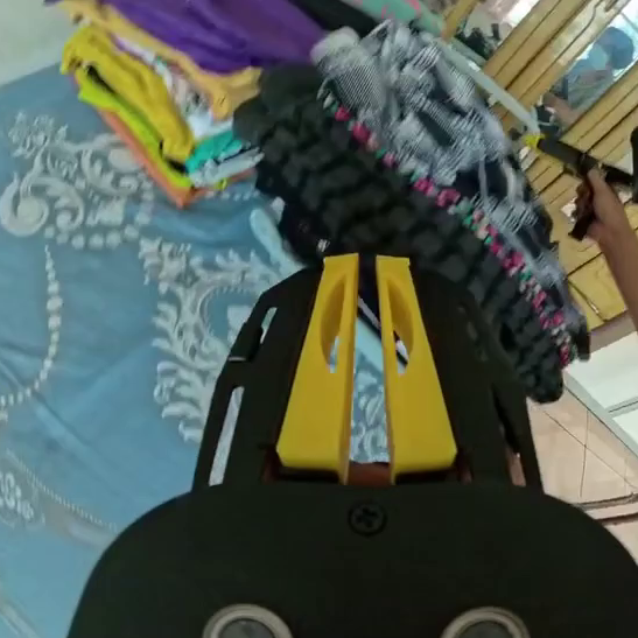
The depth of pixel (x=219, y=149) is 24.3 centimetres.
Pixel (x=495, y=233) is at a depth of 16.3 centimetres.
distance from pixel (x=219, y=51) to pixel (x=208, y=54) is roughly 0.9 centimetres
